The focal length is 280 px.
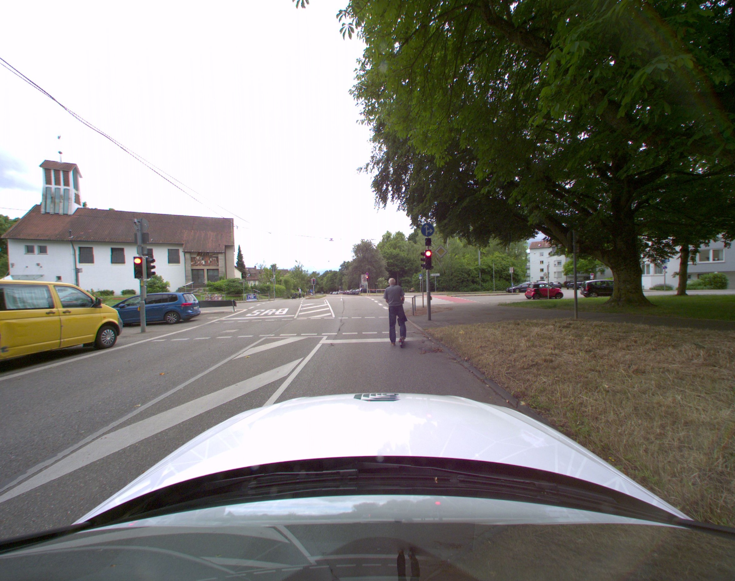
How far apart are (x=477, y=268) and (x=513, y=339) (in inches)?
1523

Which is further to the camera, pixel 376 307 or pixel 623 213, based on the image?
pixel 376 307

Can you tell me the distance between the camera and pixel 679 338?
5.04 m

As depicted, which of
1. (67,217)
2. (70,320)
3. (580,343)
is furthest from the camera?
(67,217)

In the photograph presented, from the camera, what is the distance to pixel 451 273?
42335 millimetres

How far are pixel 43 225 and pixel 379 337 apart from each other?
54107mm

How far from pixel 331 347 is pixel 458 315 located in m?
8.03

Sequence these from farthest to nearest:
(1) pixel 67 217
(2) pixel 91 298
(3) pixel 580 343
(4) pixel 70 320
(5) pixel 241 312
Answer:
(1) pixel 67 217
(5) pixel 241 312
(2) pixel 91 298
(4) pixel 70 320
(3) pixel 580 343

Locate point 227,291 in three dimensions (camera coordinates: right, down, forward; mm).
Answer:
(-19149, 374, 36367)

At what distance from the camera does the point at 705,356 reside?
13.0 feet

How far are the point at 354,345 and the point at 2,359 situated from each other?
7293 millimetres

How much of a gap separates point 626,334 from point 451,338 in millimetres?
3540

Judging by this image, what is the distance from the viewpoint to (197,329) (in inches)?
454

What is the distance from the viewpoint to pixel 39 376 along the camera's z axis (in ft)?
17.3

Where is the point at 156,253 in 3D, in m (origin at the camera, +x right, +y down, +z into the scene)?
(-32.32, -5.25, 41.10)

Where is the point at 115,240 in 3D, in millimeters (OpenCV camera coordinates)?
(-35996, -6592, 38442)

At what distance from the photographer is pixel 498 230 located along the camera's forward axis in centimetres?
1557

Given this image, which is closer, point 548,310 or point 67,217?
point 548,310

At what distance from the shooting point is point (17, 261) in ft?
114

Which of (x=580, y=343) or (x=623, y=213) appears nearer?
(x=580, y=343)

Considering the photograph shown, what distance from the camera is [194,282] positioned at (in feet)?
138

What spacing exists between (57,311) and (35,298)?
0.50m

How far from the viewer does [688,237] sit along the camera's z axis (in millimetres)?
13232
